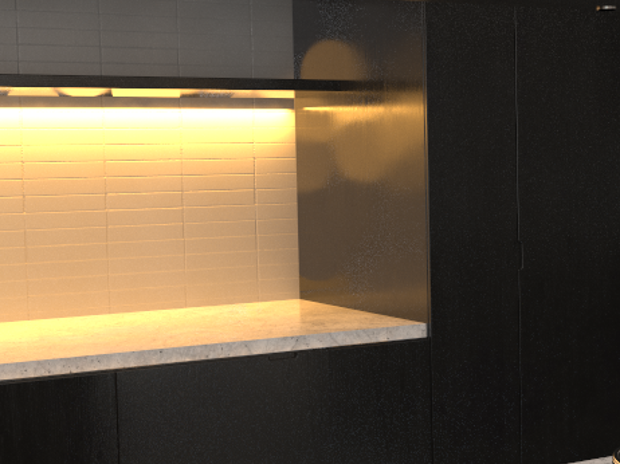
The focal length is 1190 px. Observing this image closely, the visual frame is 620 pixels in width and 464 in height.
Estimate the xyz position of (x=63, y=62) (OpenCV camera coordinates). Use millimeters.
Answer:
(-909, -627, 4443)

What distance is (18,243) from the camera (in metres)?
4.39

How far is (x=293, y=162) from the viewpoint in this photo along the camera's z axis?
4.87m

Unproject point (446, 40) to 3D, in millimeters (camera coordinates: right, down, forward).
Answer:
(457, -641, 3985)

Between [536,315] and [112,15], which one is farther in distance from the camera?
[112,15]

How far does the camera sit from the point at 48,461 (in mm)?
3440

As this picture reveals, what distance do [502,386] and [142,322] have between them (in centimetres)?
129

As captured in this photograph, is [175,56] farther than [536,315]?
Yes

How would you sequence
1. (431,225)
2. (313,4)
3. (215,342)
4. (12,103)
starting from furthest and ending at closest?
(313,4) > (12,103) > (431,225) > (215,342)

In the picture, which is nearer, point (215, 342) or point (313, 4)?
point (215, 342)

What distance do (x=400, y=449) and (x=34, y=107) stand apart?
5.97 feet

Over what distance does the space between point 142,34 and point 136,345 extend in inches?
55.7

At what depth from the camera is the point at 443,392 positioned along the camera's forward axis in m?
4.03

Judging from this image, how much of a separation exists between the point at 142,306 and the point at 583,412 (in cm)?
171

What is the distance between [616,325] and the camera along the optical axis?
436 centimetres

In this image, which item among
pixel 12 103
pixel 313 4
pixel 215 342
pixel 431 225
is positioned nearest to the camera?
pixel 215 342

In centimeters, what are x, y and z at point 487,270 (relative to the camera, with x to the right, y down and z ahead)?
(61, 13, 409)

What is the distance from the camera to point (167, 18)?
4.61 metres

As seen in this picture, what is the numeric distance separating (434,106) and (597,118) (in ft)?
2.29

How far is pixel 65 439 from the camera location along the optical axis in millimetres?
3458

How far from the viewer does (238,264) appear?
4779 mm

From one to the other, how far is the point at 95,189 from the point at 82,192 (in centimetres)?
5

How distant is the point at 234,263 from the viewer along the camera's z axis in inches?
188
